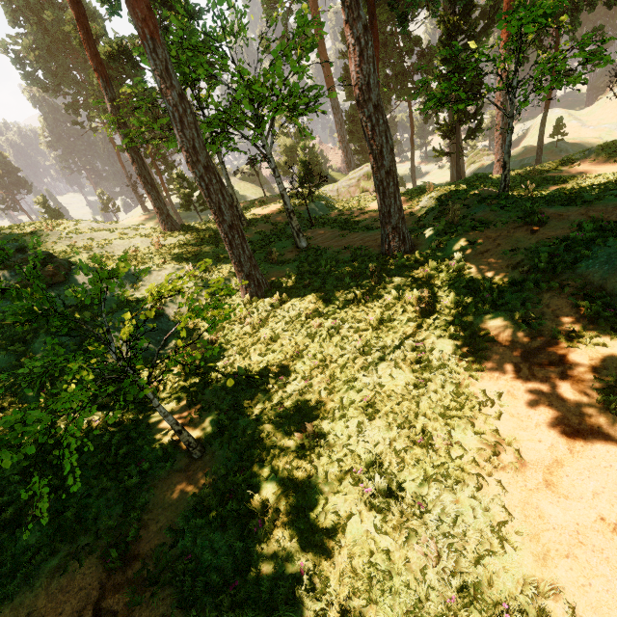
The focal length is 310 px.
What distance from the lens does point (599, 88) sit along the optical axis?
219 ft

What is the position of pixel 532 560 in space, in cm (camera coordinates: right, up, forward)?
(307, -345, 423)

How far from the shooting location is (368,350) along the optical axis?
859cm

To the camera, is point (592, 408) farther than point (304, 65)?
No

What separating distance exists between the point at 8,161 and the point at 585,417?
3821 inches

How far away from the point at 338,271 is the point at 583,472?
10080mm

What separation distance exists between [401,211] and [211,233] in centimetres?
1429

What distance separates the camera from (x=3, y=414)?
8336mm

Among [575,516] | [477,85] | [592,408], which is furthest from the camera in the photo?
[477,85]

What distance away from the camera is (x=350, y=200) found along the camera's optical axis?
28828 millimetres

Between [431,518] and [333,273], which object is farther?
[333,273]

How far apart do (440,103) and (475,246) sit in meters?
6.38

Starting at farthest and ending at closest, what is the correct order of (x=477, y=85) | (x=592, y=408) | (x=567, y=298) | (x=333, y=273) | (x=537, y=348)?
(x=477, y=85) > (x=333, y=273) > (x=567, y=298) > (x=537, y=348) > (x=592, y=408)

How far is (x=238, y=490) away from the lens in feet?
20.3

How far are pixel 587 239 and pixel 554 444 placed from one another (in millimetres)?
6720

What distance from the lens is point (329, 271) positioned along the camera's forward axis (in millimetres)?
13789

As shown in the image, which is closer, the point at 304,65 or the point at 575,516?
the point at 575,516

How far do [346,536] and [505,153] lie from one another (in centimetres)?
1494

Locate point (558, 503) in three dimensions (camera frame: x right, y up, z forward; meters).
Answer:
(3.75, -2.93, 4.63)

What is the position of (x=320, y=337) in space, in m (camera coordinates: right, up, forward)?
(0.39, -0.95, 9.92)

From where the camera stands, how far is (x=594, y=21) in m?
63.8

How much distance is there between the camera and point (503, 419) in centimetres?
598

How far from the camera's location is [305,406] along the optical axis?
25.5ft
